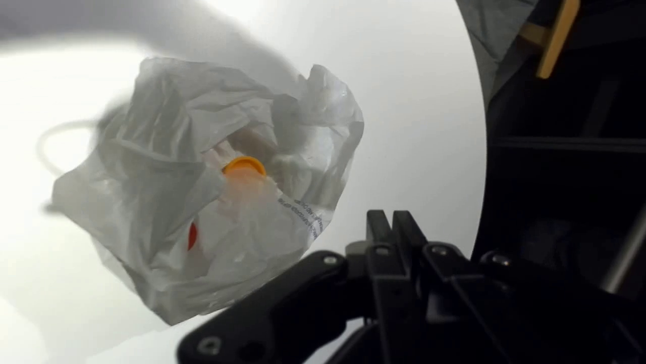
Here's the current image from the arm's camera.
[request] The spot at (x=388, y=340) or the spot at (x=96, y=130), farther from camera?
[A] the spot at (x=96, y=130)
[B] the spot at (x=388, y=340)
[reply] A
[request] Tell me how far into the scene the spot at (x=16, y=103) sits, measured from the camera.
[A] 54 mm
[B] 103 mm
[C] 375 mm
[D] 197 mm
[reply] C
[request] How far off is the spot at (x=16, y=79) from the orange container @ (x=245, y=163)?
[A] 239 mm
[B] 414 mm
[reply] A
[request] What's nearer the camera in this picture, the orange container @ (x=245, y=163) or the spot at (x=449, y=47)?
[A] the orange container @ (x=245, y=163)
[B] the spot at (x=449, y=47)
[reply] A
